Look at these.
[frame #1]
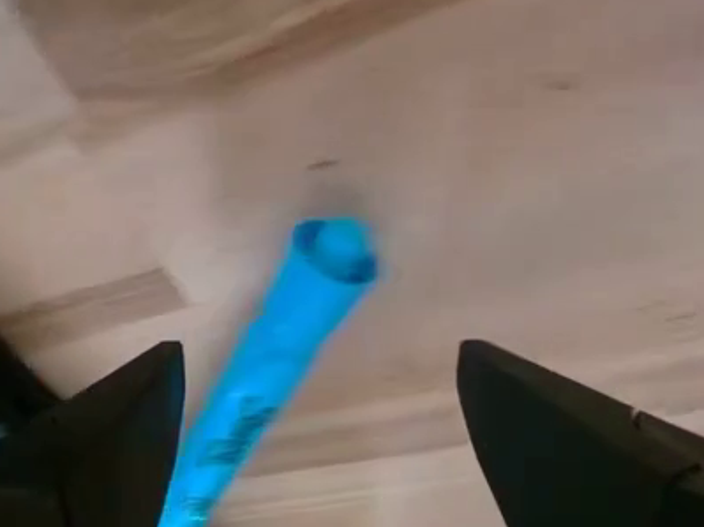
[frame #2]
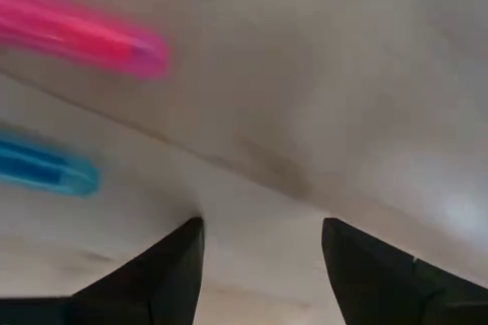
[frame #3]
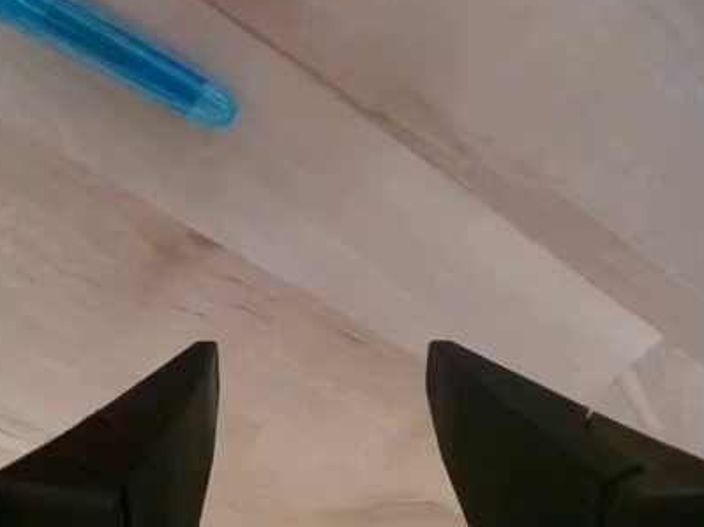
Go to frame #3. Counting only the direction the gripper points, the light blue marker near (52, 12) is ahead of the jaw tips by 2.4 centimetres.
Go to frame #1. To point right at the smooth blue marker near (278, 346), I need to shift 0.9 centimetres left and 0.3 centimetres up.
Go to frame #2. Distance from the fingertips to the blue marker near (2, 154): 7.7 centimetres.
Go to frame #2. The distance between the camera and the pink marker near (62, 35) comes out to 6.3 centimetres.
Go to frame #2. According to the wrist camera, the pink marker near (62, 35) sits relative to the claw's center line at 6.0 centimetres up.
